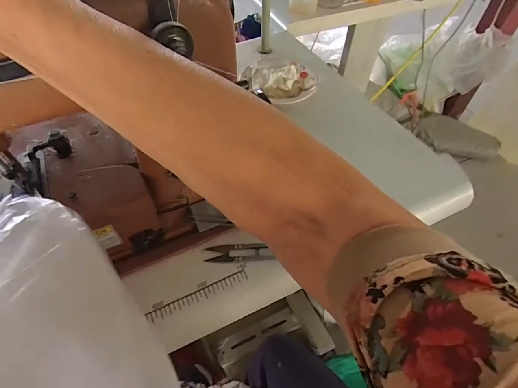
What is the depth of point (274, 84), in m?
0.538
